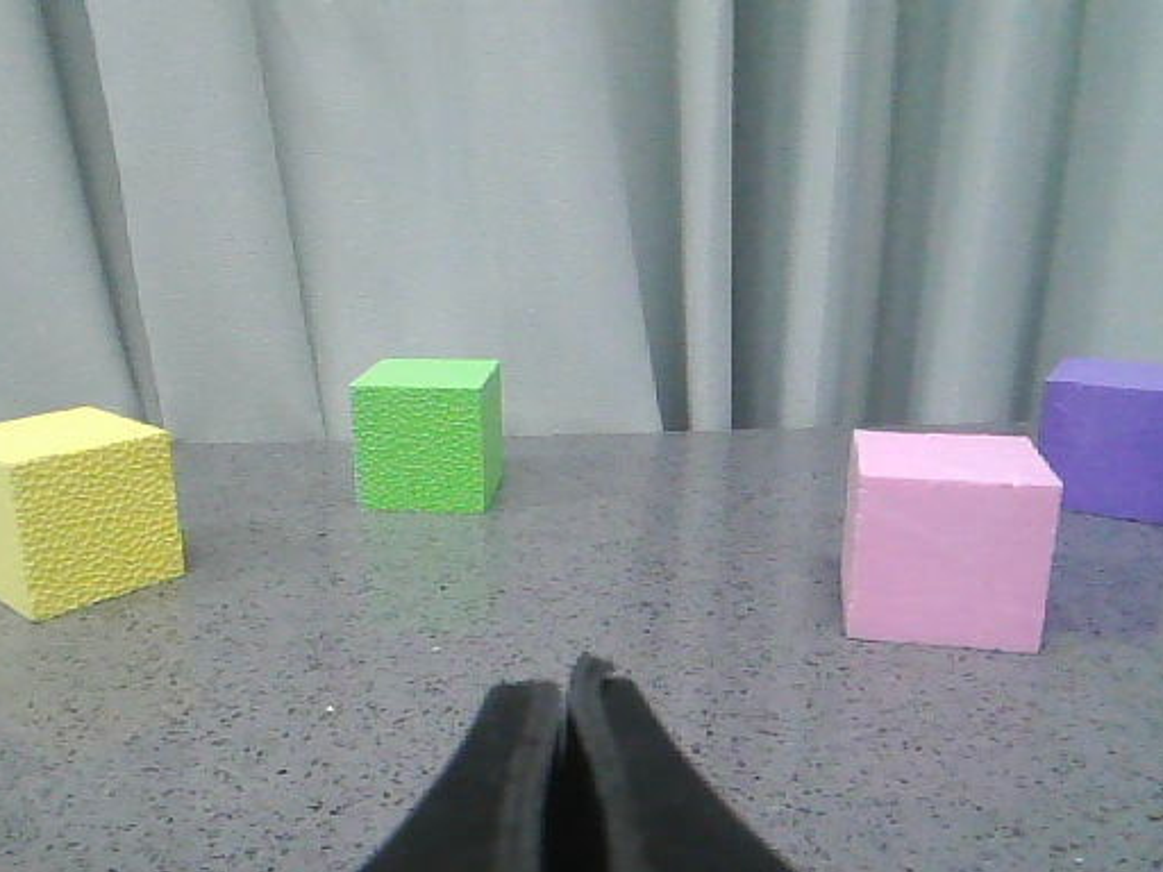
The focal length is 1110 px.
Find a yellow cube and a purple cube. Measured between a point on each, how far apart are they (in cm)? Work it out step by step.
Yellow cube: pixel (62, 498), depth ≈ 40.2 cm
Purple cube: pixel (1116, 430), depth ≈ 49.2 cm
Difference across the image ≈ 42.3 cm
Depth difference = 49.2 − 40.2 = 9.0 cm
Distance = √(difference across the image² + depth difference²) = √(42.3² + 9.0²) = 43.2 cm
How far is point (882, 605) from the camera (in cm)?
37.9
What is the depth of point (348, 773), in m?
0.307
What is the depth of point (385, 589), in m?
0.431
